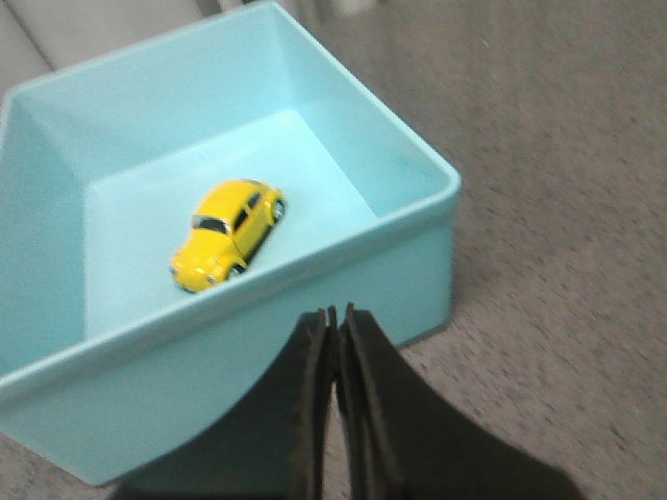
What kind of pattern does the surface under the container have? Fine speckles
camera to the blue box at (406, 168) distance pls
In m, please. About 0.283 metres.
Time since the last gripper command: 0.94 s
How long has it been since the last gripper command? It has been 0.94 s since the last gripper command.
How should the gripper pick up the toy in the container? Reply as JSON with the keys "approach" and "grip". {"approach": "come down from above, clear of the container's walls", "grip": "close gently on both sides of the body"}
how far away is pixel (350, 70) from the camera in this shot
In m, please. About 0.565 metres.
How much deeper does the yellow beetle at (226, 234) sit in the image than pixel (389, 252), in m? About 0.110 metres.
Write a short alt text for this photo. A small yellow toy car sits inside an open light blue bin, with dark gripper fingers in front.
